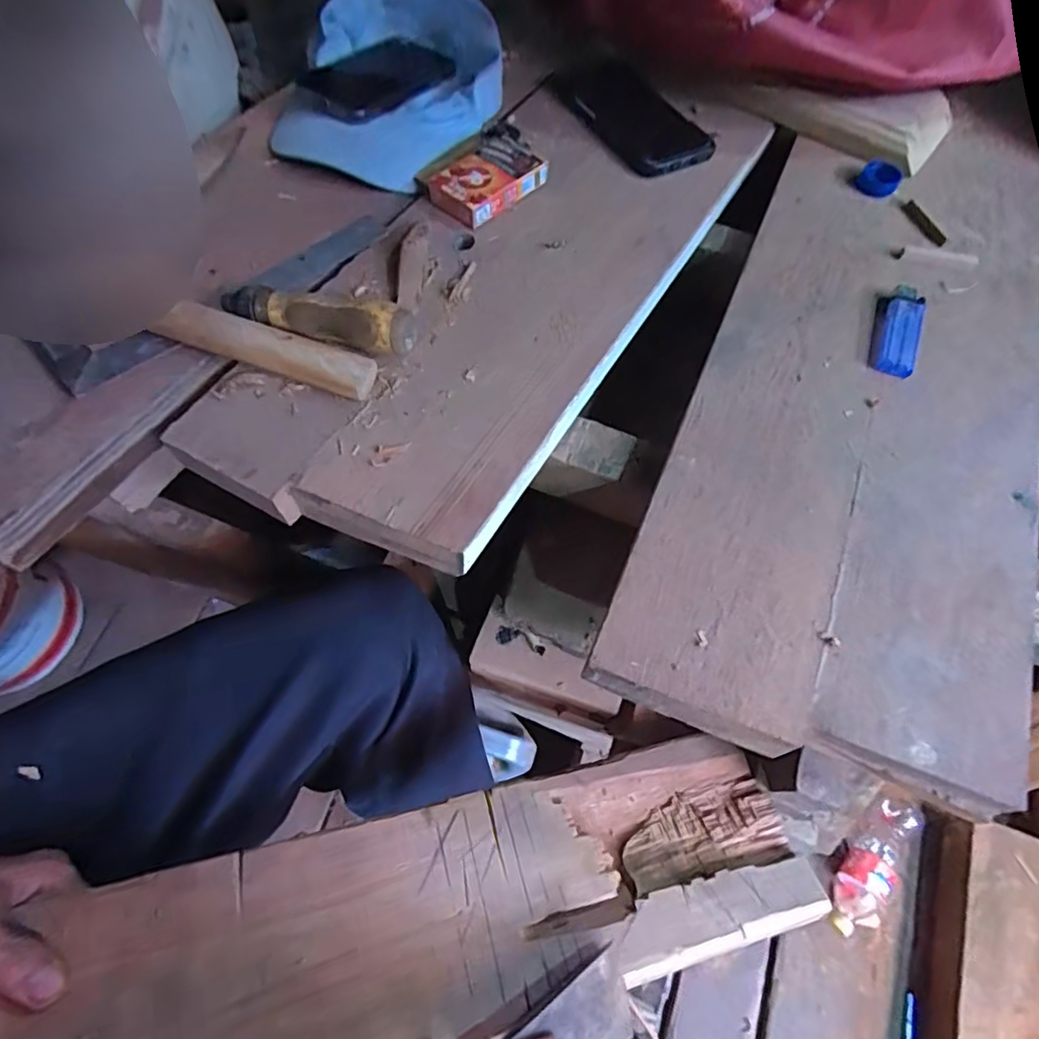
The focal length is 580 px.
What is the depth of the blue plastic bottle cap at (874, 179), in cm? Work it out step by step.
Edges: (857, 172), (895, 192)
Real span ≈ 3.7 cm
Span in pixels = √((895 - 857)² + (192 - 172)²) = 43 px
Distance = focal length × real span / span in pixels = 580 × 3.7 / 43 = 49.9 cm
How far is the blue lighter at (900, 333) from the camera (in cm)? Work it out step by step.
Edges: (904, 287), (888, 375)
Real span ≈ 6.4 cm
Span in pixels = √((904 - 888)² + (375 - 287)²) = 89 px
Distance = focal length × real span / span in pixels = 580 × 6.4 / 89 = 41.7 cm
